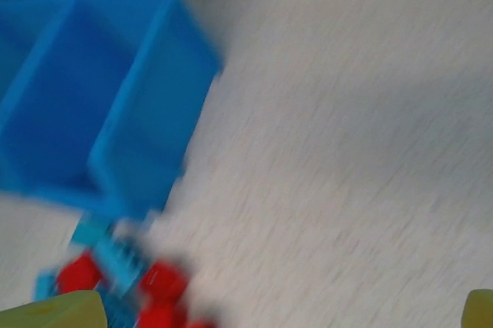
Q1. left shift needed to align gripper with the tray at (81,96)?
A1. yes

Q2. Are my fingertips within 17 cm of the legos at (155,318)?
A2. no

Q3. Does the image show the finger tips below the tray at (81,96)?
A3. yes

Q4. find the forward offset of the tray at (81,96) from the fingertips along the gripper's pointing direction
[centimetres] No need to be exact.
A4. 36

